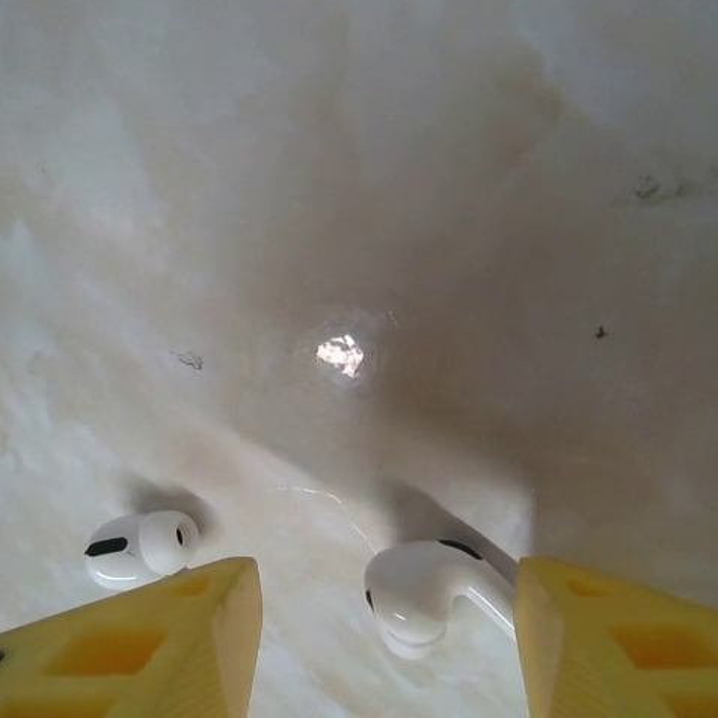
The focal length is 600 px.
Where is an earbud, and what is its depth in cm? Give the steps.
Location: (417, 578)
Edge pixels: (372, 609), (507, 581)
Span in pixels = sqrt((507 - 372)^2 + (609 - 581)^2) = 138 px
Actual span ≈ 2.3 cm
Distance = focal length * actual span / span in pixels = 600 * 2.3 / 138 = 10.0 cm
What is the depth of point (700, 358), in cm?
7.9
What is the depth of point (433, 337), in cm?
9.2
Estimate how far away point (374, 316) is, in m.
0.10
